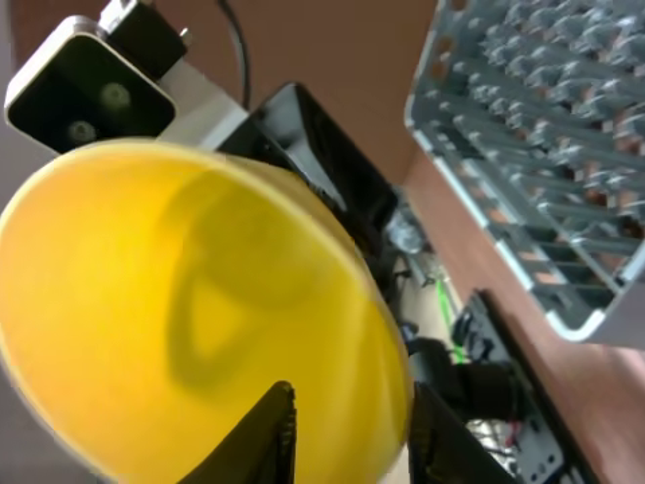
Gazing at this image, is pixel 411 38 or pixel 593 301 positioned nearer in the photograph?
pixel 593 301

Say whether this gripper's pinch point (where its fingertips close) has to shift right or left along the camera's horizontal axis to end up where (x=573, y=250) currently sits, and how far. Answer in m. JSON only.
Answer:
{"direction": "right", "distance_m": 0.242}

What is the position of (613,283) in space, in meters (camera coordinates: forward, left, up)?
(0.366, -0.256, -0.036)

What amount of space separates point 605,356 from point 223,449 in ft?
1.415

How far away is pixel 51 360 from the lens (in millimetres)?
119

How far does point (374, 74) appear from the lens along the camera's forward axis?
787 millimetres

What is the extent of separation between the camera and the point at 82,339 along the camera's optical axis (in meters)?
0.123

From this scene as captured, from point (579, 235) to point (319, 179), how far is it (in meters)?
0.347

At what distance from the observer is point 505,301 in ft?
1.776

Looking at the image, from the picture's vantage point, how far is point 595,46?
1.351 feet

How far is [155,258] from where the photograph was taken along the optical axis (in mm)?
124

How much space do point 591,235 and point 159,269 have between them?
393mm

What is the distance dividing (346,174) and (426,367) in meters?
0.330

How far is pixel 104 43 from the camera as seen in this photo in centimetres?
15.2

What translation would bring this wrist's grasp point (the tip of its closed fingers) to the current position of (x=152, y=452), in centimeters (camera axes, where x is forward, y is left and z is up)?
(2.8, 5.3, -2.4)

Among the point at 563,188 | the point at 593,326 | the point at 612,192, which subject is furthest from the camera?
the point at 563,188

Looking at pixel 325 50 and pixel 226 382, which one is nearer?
pixel 226 382

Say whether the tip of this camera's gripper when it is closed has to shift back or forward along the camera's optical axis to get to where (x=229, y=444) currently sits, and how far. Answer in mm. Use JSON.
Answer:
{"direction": "back", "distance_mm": 29}

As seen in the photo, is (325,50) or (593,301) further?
(325,50)

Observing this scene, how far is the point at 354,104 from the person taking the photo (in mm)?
818

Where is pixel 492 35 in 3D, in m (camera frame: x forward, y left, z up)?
(0.550, -0.222, 0.269)

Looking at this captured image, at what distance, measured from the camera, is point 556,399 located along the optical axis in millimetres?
439

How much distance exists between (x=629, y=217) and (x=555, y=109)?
0.507 feet

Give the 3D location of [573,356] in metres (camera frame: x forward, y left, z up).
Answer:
(0.424, -0.254, -0.117)

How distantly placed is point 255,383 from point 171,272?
1.61 inches

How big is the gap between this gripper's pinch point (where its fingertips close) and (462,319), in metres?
0.552

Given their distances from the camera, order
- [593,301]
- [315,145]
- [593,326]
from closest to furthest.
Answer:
[315,145], [593,326], [593,301]
